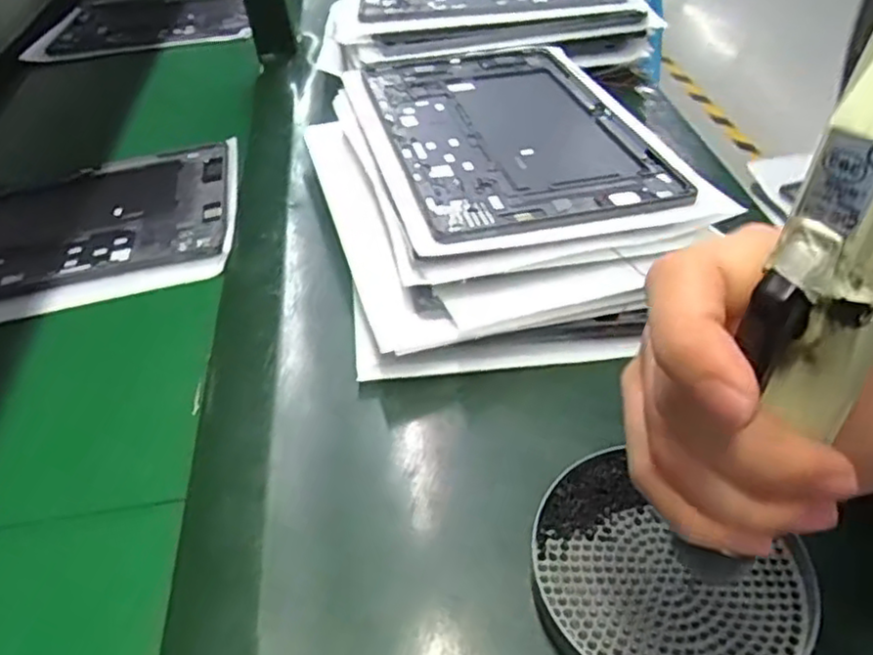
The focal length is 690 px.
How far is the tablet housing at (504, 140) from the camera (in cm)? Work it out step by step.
Endpoints: (393, 203), (690, 169)
Real size ≈ 22.1 cm
Size in pixels = √((690 − 393)² + (203 − 169)²) = 299 px
Depth = focal length × real size ÷ size in pixels = 690 × 22.1 ÷ 299 = 51.0 cm
